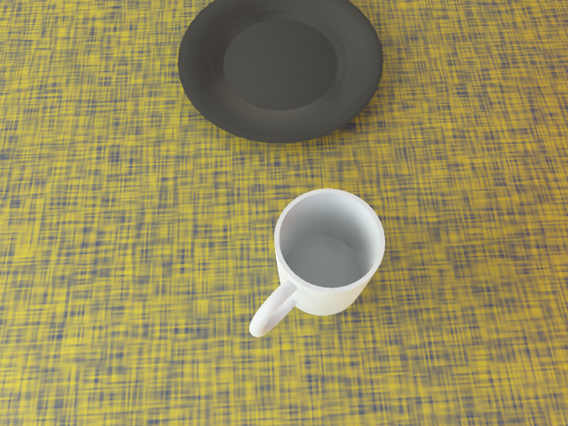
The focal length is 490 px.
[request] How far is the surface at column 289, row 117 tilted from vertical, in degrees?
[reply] 70
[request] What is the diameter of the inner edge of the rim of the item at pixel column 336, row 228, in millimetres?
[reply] 69
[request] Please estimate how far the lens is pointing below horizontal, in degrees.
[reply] 67
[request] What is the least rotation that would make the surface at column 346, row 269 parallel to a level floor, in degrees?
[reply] 0
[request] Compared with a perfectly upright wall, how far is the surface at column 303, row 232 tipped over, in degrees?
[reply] 2
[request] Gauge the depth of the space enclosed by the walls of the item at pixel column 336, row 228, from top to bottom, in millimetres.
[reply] 80
